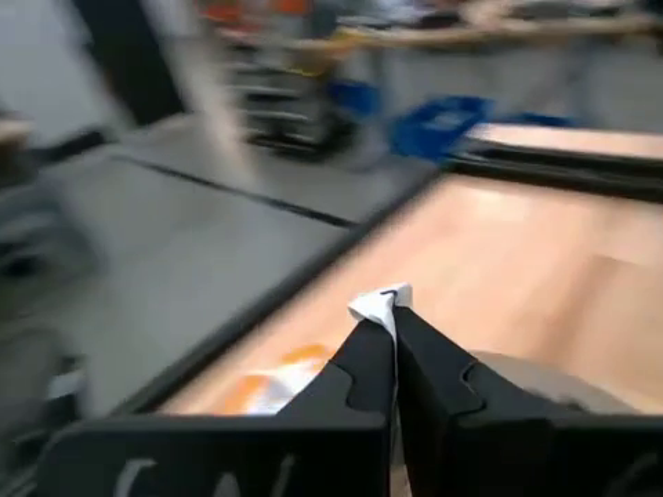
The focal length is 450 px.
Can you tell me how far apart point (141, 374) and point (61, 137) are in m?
3.216

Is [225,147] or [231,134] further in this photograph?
[231,134]

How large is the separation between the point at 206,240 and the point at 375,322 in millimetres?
2548

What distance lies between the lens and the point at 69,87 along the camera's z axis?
4006mm

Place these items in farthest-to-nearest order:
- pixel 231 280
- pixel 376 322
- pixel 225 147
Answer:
pixel 225 147 > pixel 231 280 > pixel 376 322

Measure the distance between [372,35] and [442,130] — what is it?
66.4 cm

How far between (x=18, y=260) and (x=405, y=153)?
7.522 ft

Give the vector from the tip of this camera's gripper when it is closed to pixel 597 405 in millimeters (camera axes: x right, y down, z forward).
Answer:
(175, 92, 200)

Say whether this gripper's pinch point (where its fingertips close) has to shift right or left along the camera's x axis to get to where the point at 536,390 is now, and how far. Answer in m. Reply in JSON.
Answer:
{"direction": "right", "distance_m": 0.141}

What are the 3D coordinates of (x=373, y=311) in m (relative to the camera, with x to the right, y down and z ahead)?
(0.009, 0.014, 0.097)

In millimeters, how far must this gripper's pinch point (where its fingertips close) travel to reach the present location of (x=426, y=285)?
368

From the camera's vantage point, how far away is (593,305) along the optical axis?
0.387 meters

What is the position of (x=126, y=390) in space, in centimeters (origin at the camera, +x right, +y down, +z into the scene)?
(-76.2, 52.7, 168.2)

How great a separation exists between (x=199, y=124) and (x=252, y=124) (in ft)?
5.221

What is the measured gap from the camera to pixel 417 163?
273.4 cm

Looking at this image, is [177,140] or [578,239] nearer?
[578,239]

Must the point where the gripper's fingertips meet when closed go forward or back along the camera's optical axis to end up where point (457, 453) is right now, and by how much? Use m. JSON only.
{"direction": "back", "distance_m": 0.052}

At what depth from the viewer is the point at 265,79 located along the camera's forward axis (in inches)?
116.23

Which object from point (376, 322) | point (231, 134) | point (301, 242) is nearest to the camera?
point (376, 322)

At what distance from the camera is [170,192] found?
3.302 m

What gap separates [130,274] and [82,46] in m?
2.700

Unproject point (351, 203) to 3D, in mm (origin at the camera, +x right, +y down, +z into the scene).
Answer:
(114, -250, 2505)

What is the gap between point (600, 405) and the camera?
30.8 cm

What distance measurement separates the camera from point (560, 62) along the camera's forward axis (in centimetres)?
346.6

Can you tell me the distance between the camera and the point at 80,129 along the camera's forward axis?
4136 millimetres

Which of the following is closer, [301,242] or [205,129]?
[301,242]

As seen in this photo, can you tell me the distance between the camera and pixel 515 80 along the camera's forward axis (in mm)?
3335
